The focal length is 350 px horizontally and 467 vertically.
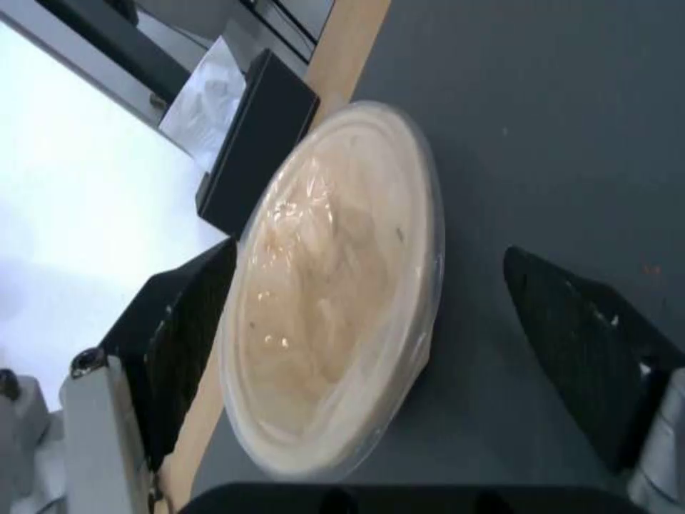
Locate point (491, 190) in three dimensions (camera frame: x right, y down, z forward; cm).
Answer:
(8.4, -2.8, 19.5)

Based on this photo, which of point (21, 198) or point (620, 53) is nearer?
point (620, 53)

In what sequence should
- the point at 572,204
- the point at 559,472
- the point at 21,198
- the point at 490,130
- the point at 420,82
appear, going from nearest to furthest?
1. the point at 559,472
2. the point at 572,204
3. the point at 490,130
4. the point at 420,82
5. the point at 21,198

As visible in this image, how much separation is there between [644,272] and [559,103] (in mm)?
82

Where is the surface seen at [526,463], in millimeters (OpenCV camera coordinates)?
(72, 61, 135)

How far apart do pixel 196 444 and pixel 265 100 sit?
353mm

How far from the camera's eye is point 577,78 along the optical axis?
0.174 metres

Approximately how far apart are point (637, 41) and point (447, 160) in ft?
0.335

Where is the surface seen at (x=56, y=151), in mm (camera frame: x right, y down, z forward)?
(-435, -120, 523)

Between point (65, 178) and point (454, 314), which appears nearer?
point (454, 314)

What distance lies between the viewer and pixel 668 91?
0.140 meters

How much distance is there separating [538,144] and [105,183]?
2.013ft

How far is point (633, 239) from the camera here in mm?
132

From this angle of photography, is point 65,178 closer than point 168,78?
Yes

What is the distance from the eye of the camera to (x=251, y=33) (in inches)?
104.96

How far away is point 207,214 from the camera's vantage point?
1.532 ft

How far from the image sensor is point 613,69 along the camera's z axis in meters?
0.161

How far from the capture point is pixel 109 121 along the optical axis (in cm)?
54.2

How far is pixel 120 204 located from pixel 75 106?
0.123m

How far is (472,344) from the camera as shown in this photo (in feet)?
0.563

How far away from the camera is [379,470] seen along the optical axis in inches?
7.47

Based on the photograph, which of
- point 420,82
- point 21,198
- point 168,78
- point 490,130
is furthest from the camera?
point 168,78

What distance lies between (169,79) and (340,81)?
404mm
